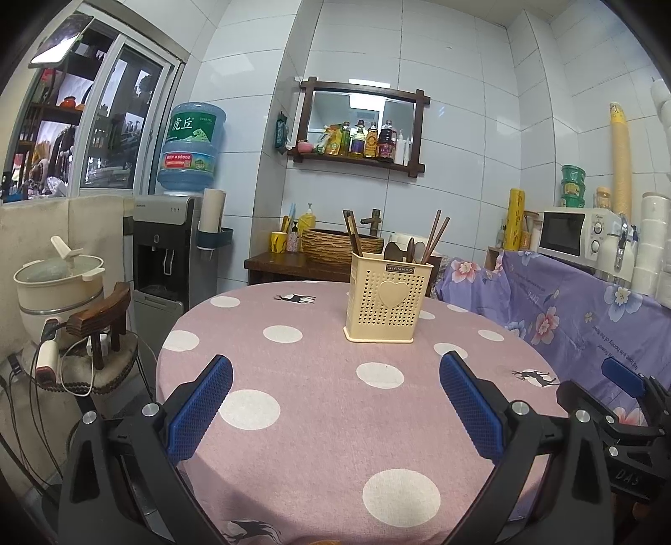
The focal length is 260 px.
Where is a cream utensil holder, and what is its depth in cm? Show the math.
Position in the image: (388, 299)
Edges: (348, 295), (421, 304)
Apparent span = sqrt((421 - 348)**2 + (304 - 295)**2) = 74 px
Actual span ~ 13.7 cm
Distance = focal length * actual span / apparent span = 260 * 13.7 / 74 = 48.1 cm
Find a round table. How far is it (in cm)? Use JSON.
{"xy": [318, 419], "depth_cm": 25.9}
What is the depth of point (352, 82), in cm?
123.8
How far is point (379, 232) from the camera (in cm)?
145.2
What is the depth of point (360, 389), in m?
0.324
